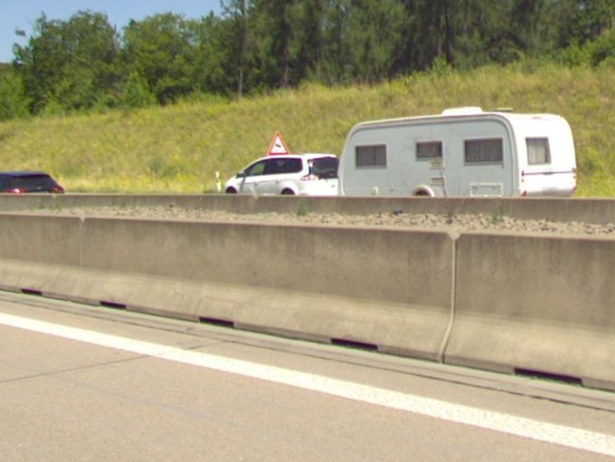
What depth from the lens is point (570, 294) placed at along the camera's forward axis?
643 centimetres

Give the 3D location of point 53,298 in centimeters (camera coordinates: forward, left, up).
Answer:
(1194, 307, -79)

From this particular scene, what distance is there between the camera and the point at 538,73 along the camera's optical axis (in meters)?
41.1

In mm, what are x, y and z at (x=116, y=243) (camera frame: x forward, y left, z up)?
(11114, 2177, -124)

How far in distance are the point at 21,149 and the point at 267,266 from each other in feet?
219

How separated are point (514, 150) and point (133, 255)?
40.9 feet

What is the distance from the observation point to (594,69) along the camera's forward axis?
40623 millimetres

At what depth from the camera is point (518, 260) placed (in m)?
6.71

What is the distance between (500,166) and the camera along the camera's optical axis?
2142cm

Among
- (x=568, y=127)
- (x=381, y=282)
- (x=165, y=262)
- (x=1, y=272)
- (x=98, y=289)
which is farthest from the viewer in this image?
(x=568, y=127)

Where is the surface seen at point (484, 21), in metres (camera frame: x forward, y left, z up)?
(77.24, -15.31, 17.58)

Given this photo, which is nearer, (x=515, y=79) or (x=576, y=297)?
(x=576, y=297)

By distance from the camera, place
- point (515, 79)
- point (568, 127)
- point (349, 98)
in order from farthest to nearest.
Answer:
point (349, 98), point (515, 79), point (568, 127)

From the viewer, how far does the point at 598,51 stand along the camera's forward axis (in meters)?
40.4

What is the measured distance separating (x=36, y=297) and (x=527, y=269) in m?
7.39

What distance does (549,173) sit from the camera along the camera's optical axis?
2034cm

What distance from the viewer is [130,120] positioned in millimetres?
65786

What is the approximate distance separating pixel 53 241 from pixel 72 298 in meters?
1.01

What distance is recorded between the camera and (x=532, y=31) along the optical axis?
73.1 m

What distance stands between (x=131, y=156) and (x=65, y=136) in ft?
48.2

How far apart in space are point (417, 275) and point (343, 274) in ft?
3.01

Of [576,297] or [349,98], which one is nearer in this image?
[576,297]

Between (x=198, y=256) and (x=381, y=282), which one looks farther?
(x=198, y=256)
